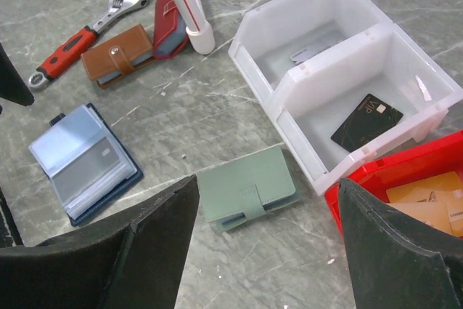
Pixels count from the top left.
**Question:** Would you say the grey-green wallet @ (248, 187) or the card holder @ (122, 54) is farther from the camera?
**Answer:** the card holder

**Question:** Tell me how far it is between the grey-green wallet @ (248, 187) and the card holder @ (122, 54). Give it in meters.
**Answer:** roughly 0.30 metres

